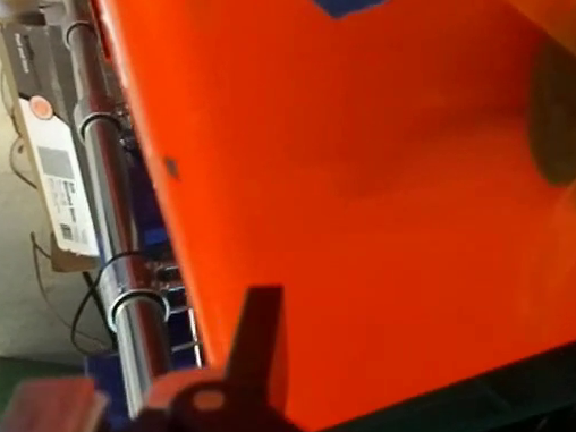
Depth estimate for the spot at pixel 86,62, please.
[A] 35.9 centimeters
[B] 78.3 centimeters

B

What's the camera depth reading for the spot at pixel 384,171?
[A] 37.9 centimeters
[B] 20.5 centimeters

B

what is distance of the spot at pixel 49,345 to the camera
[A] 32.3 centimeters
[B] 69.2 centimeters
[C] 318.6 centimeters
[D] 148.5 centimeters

D

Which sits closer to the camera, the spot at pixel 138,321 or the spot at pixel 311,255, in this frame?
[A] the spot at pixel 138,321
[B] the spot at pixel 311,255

B

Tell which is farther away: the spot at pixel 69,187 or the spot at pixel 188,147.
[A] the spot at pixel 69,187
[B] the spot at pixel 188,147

A

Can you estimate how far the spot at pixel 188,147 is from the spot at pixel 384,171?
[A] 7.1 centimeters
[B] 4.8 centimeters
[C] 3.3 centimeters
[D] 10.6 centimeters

B

